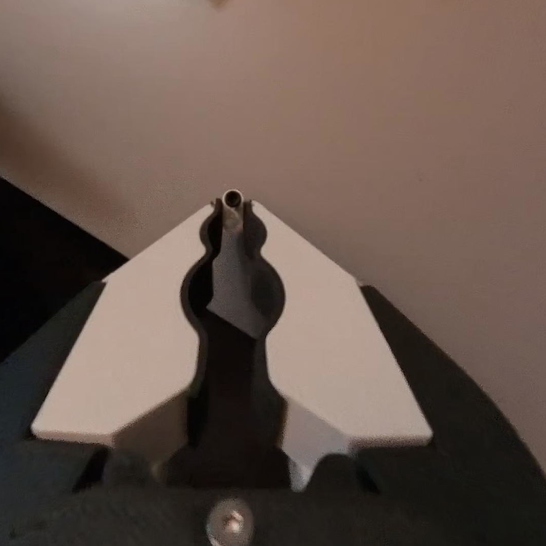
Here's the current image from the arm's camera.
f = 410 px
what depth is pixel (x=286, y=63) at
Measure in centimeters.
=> 15.5
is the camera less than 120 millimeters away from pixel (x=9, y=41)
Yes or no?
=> No.
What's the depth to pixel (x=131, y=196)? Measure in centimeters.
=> 16.7
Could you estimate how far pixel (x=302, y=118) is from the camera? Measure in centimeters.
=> 15.7
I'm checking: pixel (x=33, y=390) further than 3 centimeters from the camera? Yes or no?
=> Yes.
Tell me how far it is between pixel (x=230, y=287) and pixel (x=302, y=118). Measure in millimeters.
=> 73
